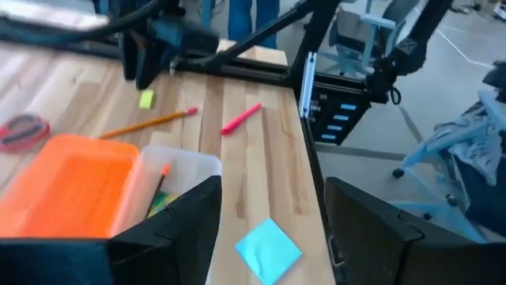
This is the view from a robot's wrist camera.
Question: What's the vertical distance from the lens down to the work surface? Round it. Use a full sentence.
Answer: The lens's height over the work surface is 39 cm.

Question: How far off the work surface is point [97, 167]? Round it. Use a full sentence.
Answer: Relative to the work surface, the height of point [97, 167] is 0 cm.

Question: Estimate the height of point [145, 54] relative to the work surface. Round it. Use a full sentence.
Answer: Measured up from the work surface, point [145, 54] is at 22 cm.

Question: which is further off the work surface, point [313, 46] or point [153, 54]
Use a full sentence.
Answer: The one that's higher is point [153, 54].

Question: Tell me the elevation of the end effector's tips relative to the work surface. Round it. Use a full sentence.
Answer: To bring its tips level with the work surface, the hand must descend 30 cm.

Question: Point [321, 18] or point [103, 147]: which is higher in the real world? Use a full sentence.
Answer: Of point [321, 18] and point [103, 147], point [321, 18] is higher.

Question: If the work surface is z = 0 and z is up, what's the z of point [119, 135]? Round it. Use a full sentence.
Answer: Measured up from the work surface, point [119, 135] is at 0 cm.

